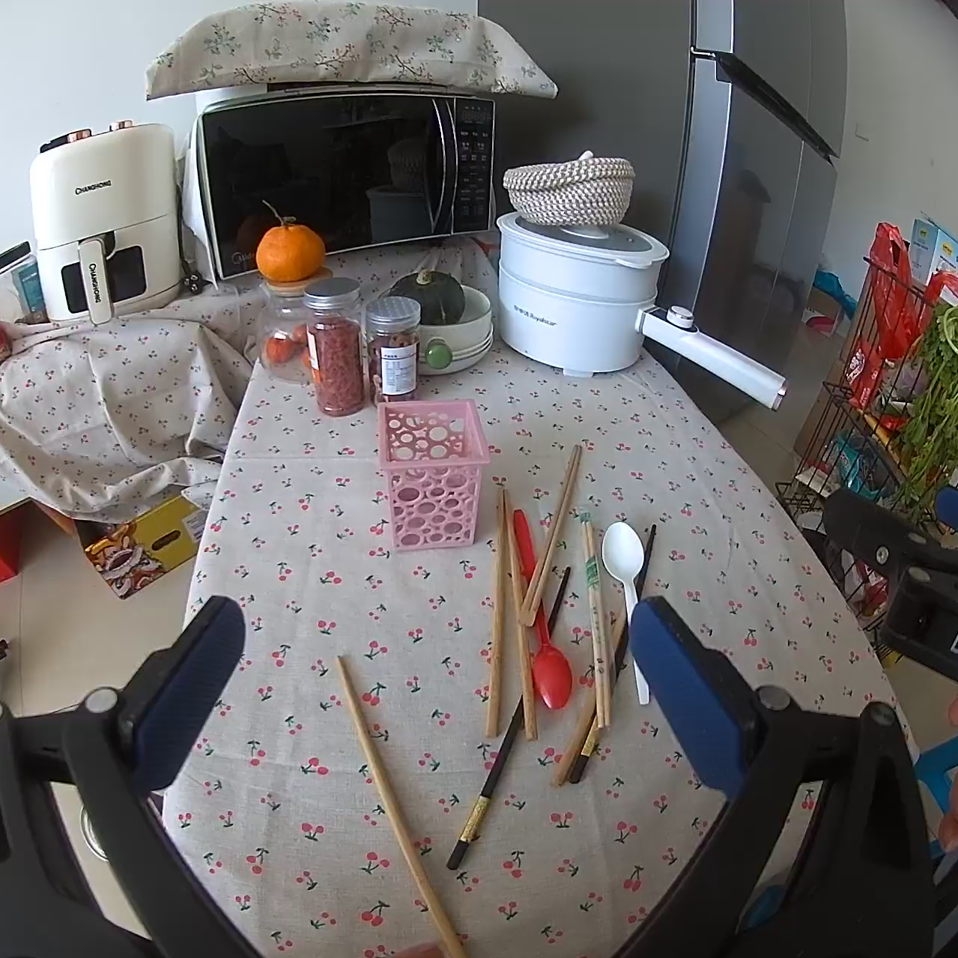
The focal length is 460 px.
Q: open gripper how much for the pink perforated holder at pixel (432, 444) in inches? A rough figure will do. Just the number.
A: 3
Q: What's the distance from my viewpoint to the pink perforated holder at pixel (432, 444) in inches? A rough figure will do. Just the number.
A: 15
Q: Estimate depth: the red spoon at pixel (549, 667). (Unit: inches) A rough figure will do. Just the number.
A: 11
Q: What's the overall length of the pink perforated holder at pixel (432, 444) in inches? A rough figure will do. Just the number.
A: 5
